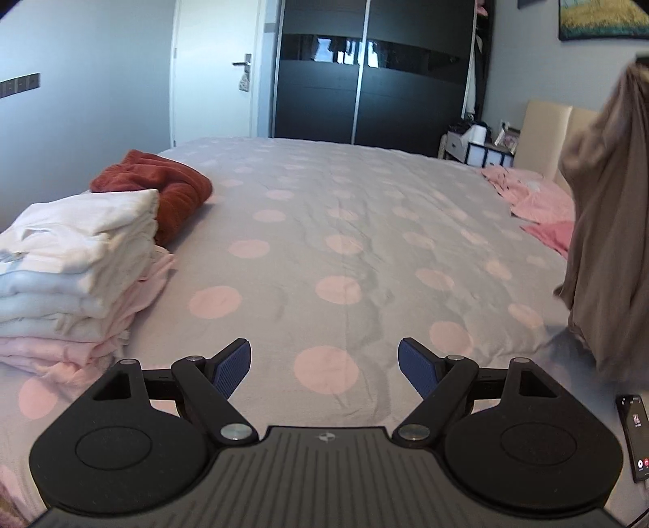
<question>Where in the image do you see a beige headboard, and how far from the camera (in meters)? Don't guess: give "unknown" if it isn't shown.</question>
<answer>(547, 134), 1.130 m</answer>
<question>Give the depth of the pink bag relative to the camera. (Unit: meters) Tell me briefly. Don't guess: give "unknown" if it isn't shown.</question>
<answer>unknown</answer>
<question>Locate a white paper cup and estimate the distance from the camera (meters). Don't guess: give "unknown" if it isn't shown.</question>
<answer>unknown</answer>
